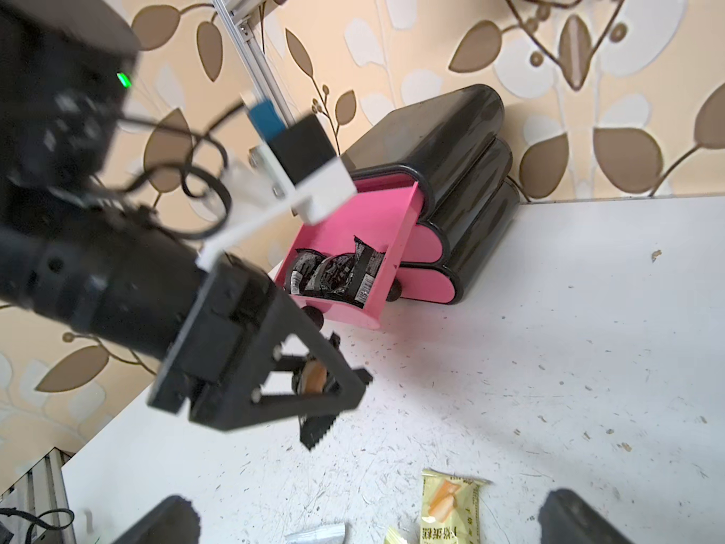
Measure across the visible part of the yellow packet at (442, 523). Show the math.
True size ≈ 4.3 cm
Edges: (419, 523), (477, 525)
Size in pixels = √((477 - 419)² + (525 - 523)²) = 58 px
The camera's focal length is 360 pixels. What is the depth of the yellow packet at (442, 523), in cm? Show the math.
Distance = focal length · true size / size in pixels = 360 · 4.3 / 58 = 26.7 cm
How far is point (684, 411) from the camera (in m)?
0.270
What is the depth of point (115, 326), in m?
0.160
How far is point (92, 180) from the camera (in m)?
0.155
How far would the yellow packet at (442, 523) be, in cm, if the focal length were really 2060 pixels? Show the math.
Distance = focal length · true size / size in pixels = 2060 · 4.3 / 58 = 152.7 cm
